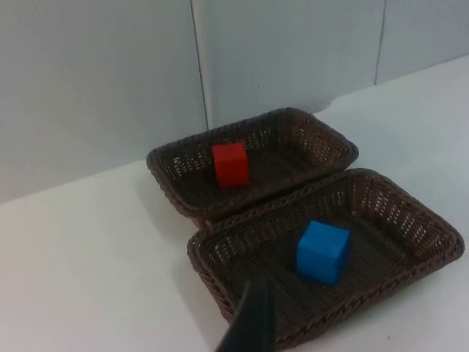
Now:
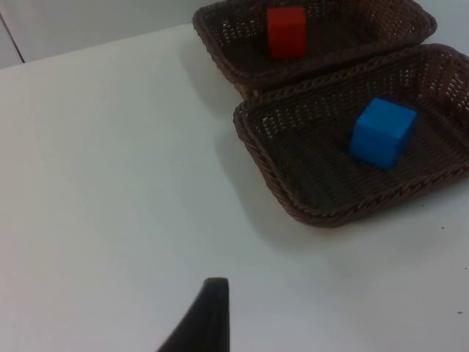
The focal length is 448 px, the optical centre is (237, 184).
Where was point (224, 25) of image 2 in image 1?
[175, 161]
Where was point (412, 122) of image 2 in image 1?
[346, 241]
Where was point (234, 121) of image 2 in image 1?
[188, 253]
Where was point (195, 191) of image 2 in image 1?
[155, 324]
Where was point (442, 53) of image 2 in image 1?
[366, 176]
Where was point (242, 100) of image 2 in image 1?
[195, 229]
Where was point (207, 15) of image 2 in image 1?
[159, 155]
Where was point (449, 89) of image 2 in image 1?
[377, 205]
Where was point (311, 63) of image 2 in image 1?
[253, 193]
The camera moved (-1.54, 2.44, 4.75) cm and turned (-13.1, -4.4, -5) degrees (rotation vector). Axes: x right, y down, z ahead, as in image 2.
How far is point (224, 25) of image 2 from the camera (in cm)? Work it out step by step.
Match in image 1: (175, 161)
Lens distortion: small
Without the rotation = (175, 161) rotated by (13.1, 4.4, 5) degrees = (215, 52)
Parallax in y = 52 - 25 = 27 px
Pixels from centre = 52 - 184 = -132 px
Depth = (focal length · move down - pixels from centre · move ahead) / parallax = (448 · 2.44 - (-132) · 4.75) / 27 = (1093.12 - (-627)) / 27 = 1720.12 / 27 = 63.7 cm
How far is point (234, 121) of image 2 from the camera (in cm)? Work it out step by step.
Match in image 1: (188, 253)
Lens distortion: small
Without the rotation = (188, 253) rotated by (13.1, 4.4, 5) degrees = (222, 147)
Parallax in y = 147 - 121 = 26 px
Pixels from centre = 147 - 184 = -37 px
Depth = (focal length · move down - pixels from centre · move ahead) / parallax = (448 · 2.44 - (-37) · 4.75) / 26 = (1093.12 - (-175.75)) / 26 = 1268.87 / 26 = 48.8 cm
